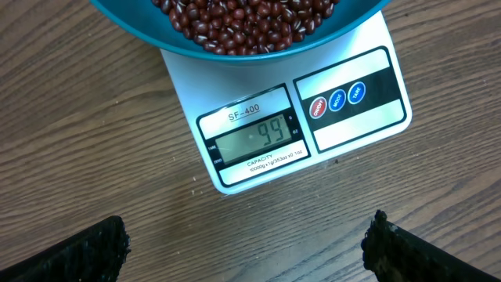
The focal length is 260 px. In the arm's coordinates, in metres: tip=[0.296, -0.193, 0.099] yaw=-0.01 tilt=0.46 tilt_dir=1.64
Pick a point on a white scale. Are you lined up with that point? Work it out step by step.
White scale: at (282, 113)
Going straight down, the gripper lands at: (255, 188)
Error right in the picture ≈ 0.019 m
Error up in the picture ≈ 0.054 m
Picture right, in the arm's axes = (cos(yaw), sin(yaw)) = (cos(-0.01), sin(-0.01)) = (1.000, -0.010)
Picture up, in the arm's axes = (-sin(yaw), cos(yaw)) = (0.010, 1.000)
Move = error right * picture right + error up * picture up = 0.019 * (1.000, -0.010) + 0.054 * (0.010, 1.000) = (0.020, 0.054) m
New position = tip + move = (0.296, -0.193) + (0.020, 0.054) = (0.316, -0.139) m
Distance to move = sqrt(0.020^2 + 0.054^2) = 0.058 m
Lined up (within 0.02 m)? 0.058 >= 0.02, so no
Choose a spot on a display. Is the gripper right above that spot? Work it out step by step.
Display: at (267, 133)
Going straight down, the gripper lands at: (255, 188)
Error right in the picture ≈ 0.009 m
Error up in the picture ≈ 0.040 m
Picture right, in the arm's axes = (cos(yaw), sin(yaw)) = (cos(-0.01), sin(-0.01)) = (1.000, -0.010)
Picture up, in the arm's axes = (-sin(yaw), cos(yaw)) = (0.010, 1.000)
Move = error right * picture right + error up * picture up = 0.009 * (1.000, -0.010) + 0.040 * (0.010, 1.000) = (0.009, 0.040) m
New position = tip + move = (0.296, -0.193) + (0.009, 0.040) = (0.305, -0.153) m
Distance to move = sqrt(0.009^2 + 0.040^2) = 0.041 m
Lined up (within 0.02 m)? 0.041 >= 0.02, so no
